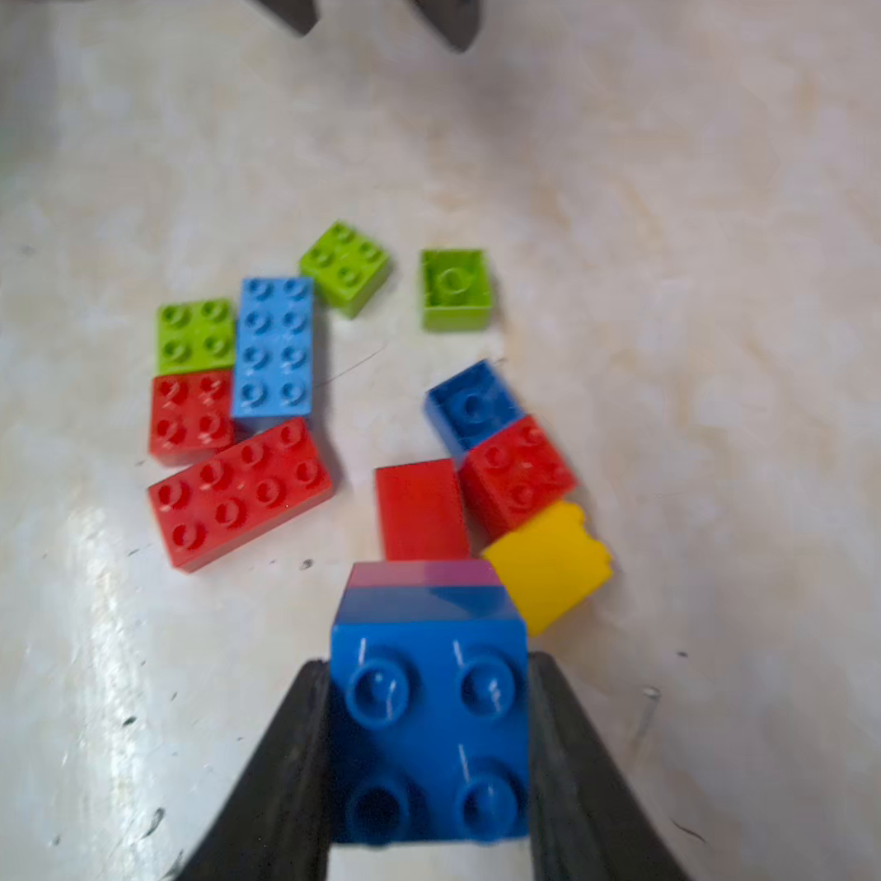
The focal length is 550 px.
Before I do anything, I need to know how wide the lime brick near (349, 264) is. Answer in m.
0.034
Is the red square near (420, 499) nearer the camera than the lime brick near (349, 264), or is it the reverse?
red square
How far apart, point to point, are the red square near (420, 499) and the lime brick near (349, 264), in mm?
107
